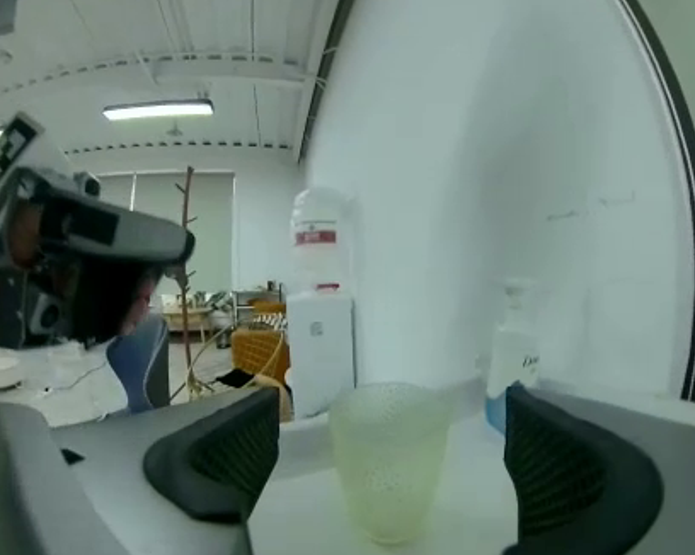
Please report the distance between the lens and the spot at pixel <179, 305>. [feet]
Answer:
12.3
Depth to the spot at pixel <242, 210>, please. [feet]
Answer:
12.6
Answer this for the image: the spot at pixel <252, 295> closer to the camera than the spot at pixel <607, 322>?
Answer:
No
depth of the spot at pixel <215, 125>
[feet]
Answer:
10.2
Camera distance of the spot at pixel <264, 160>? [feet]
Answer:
12.8
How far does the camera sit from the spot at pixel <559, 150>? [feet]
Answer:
0.7
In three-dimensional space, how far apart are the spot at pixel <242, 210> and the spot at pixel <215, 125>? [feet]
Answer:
4.2
